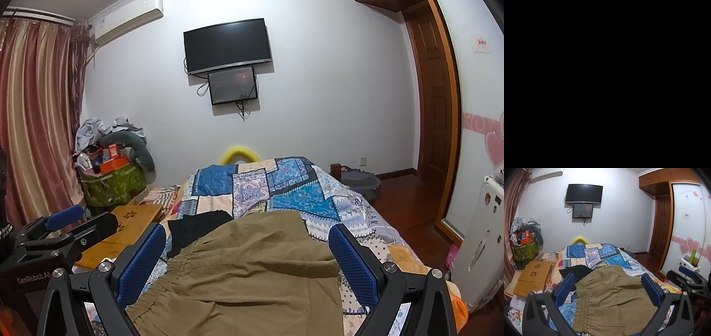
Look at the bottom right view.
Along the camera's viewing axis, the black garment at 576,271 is 63 centimeters out.
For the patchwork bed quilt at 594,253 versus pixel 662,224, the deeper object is pixel 662,224.
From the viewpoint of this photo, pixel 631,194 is 162 centimeters away.
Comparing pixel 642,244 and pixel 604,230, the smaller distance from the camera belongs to pixel 604,230.
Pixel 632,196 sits 165 centimeters from the camera.
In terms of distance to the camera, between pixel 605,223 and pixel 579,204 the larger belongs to pixel 605,223.
